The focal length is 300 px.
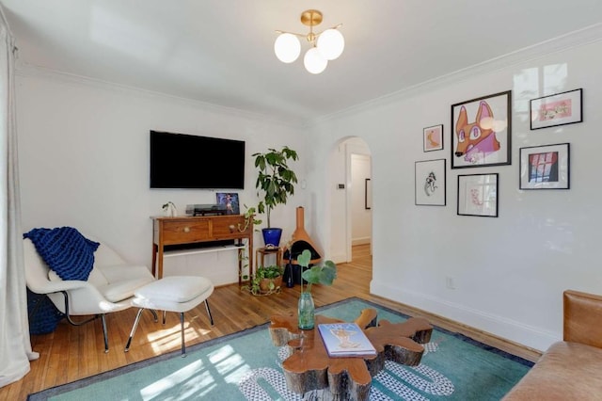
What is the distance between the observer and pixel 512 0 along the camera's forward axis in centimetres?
179

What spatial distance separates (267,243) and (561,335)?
3.07 m

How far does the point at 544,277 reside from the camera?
2342mm

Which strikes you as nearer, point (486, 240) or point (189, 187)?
point (486, 240)

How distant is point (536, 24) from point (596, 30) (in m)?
0.44

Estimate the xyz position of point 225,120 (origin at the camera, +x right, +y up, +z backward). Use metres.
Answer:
(-1.01, 1.07, -3.98)

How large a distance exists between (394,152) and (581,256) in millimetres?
1849

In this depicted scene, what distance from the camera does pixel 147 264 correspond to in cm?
339

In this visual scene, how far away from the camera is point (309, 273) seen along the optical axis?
1.73 meters

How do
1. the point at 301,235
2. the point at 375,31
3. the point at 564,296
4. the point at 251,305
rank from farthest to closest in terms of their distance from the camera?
1. the point at 301,235
2. the point at 251,305
3. the point at 375,31
4. the point at 564,296

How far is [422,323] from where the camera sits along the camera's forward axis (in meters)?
1.81

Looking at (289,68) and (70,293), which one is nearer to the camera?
(70,293)

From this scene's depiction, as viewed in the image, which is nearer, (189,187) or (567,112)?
(567,112)

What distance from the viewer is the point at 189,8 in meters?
1.86

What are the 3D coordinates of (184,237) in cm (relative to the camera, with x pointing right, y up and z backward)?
(-127, -41, -328)

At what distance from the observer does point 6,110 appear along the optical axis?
1.86 m

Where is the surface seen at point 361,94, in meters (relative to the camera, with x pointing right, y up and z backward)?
(0.69, 1.21, -3.41)

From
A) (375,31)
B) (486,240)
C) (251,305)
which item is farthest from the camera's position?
(251,305)

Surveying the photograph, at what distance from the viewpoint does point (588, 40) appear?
2119mm

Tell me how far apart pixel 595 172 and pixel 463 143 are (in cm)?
96

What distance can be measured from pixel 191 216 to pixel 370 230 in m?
5.01

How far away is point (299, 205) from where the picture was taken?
188 inches

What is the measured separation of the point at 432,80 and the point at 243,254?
3043mm
